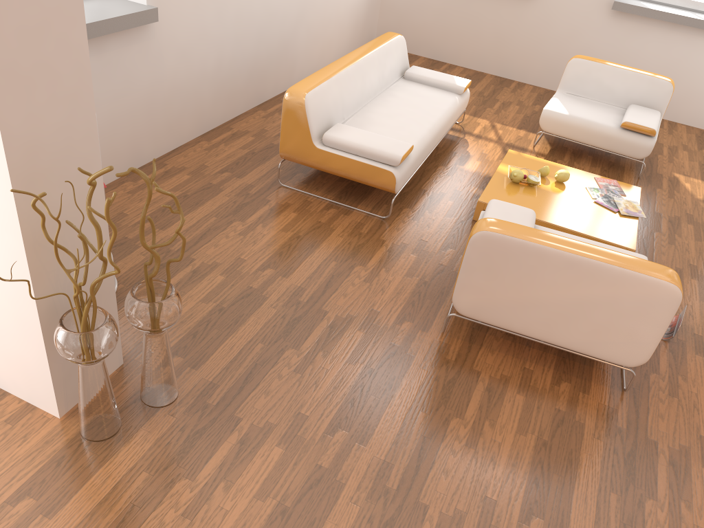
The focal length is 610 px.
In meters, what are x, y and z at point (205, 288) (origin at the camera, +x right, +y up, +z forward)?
(-0.74, -0.12, 3.10)

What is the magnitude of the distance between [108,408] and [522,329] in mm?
1809

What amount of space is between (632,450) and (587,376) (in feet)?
1.42

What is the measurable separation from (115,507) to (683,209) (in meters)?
4.37

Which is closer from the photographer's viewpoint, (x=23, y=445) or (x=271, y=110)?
(x=23, y=445)

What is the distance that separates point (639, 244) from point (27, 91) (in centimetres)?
372

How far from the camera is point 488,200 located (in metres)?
3.99

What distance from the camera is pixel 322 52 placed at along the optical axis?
19.8 feet

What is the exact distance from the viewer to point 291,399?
2.57 m

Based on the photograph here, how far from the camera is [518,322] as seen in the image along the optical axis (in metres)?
2.83

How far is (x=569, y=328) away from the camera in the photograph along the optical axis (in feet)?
9.04

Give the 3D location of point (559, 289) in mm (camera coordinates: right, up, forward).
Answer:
(911, -110, 2671)

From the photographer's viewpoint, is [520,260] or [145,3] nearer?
[520,260]

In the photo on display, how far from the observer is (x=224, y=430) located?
2.40m

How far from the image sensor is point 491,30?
6.67 m

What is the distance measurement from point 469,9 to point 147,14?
13.8 feet

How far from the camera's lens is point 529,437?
2574mm

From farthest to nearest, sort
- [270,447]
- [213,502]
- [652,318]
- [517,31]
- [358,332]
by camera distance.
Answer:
[517,31] > [358,332] > [652,318] > [270,447] > [213,502]

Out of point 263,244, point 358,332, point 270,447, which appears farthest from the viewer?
point 263,244

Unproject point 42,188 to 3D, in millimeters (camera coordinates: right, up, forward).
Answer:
(-950, 234, 1875)

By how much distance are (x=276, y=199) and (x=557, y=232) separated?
174cm

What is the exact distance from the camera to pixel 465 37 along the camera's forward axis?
681 cm

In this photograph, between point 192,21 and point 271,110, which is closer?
point 192,21
